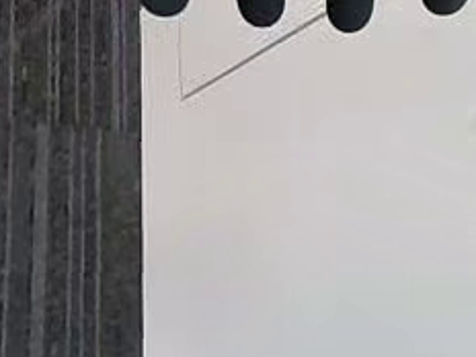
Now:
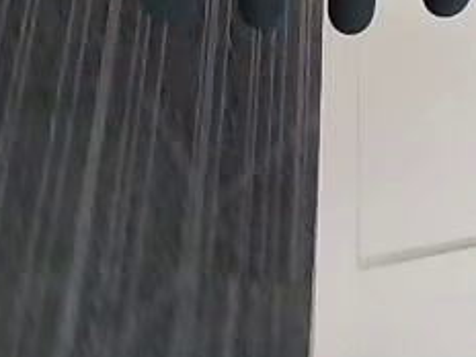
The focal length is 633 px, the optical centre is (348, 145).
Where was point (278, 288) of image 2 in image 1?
[100, 134]
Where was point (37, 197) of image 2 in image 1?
out of view
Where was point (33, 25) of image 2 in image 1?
out of view
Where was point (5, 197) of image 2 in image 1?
out of view
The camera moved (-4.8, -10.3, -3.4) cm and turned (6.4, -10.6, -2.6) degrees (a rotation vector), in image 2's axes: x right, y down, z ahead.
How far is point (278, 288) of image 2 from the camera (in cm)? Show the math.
Same point in image 1: (100, 134)
Lens distortion: small
With the camera's turn undone = (100, 134) rotated by (-6.4, 10.6, 2.6) degrees = (226, 196)
Disparity in y = 196 - 288 = -92 px
Pixels from centre = 196 - 145 = 51 px
Depth = (focal length · move down - pixels from centre · move ahead) / disparity = (633 · (-10.3) - 51 · (-3.4)) / (-92) = (-6519.9 - (-173.4)) / (-92) = -6346.5 / (-92) = 69.0 cm
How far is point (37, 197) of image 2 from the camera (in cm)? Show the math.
Same point in image 1: out of view, so can't triangulate
Depth by eye ≈ 58.7 cm
